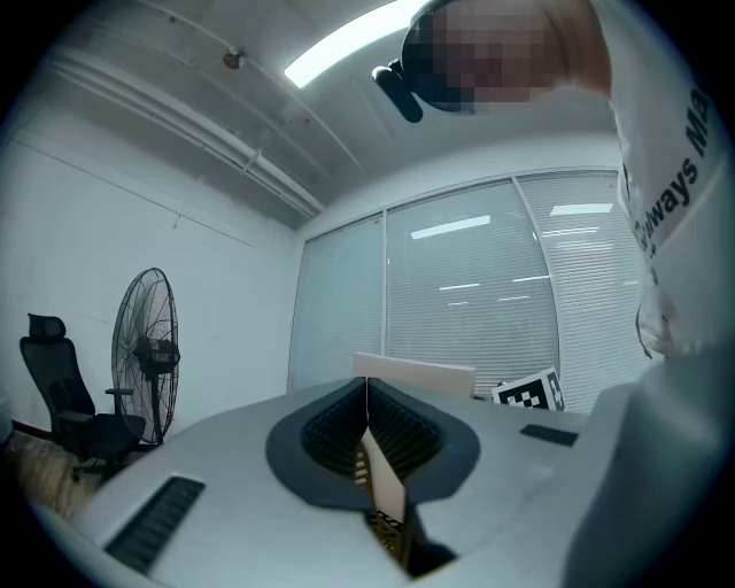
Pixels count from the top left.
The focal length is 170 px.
(1) Camera-to-spot at pixel [370, 223] range in m?
Solution: Around 1.64 m.
(2) Camera-to-spot at pixel [241, 258] range in m?
Solution: Around 1.66 m.
(3) Camera-to-spot at pixel [341, 152] range in m?
Solution: Around 2.13 m.
(4) Camera-to-spot at pixel [507, 237] range in m?
Solution: Around 0.97 m.
